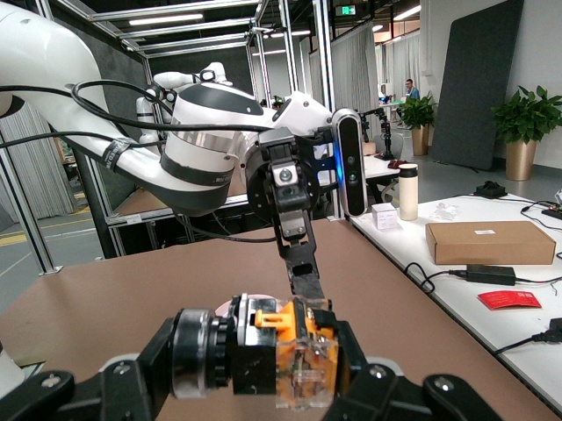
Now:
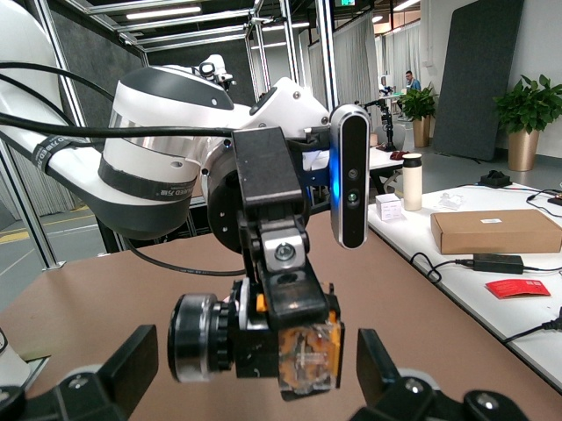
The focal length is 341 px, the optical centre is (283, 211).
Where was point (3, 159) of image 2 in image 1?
[3, 164]
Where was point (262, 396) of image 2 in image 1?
[254, 404]
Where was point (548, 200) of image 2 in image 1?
[542, 211]
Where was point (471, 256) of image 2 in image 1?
[465, 267]
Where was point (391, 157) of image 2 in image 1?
[388, 166]
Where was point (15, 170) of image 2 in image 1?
[15, 175]
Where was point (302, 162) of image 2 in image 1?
moved
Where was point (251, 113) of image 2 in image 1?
moved
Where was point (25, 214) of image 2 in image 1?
[22, 217]
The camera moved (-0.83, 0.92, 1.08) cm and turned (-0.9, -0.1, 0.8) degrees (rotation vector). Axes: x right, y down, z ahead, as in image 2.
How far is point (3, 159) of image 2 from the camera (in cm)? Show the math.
Same point in image 1: (3, 164)
Lens distortion: small
With the camera's turn undone = (3, 164) rotated by (0.9, 0.1, -0.8) degrees = (3, 163)
Shift in y = 163 − 159 = 4 px, too small to triangulate
Estimated depth ≈ 110.4 cm
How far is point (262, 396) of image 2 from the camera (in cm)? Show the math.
Same point in image 1: (254, 404)
Lens distortion: small
With the camera's turn undone = (254, 404) rotated by (0.9, 0.1, -0.8) degrees = (257, 397)
Shift in x = 257 − 262 = -5 px, too small to triangulate
Estimated depth ≈ 59.5 cm
